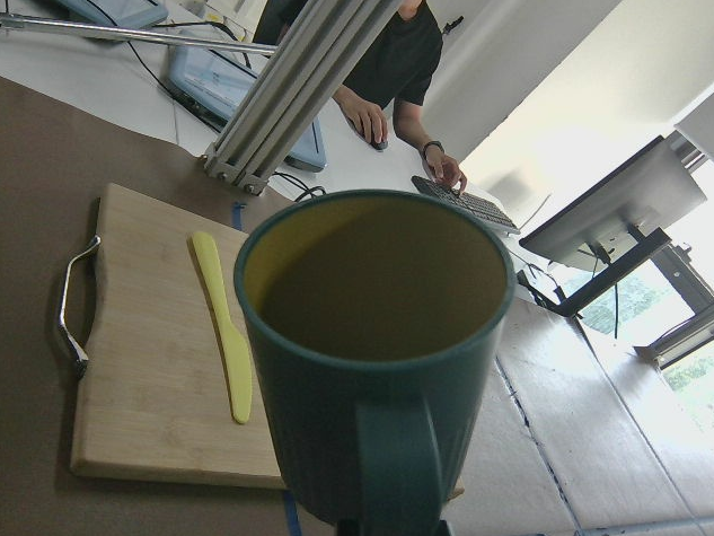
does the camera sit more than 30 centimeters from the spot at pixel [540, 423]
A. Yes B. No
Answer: A
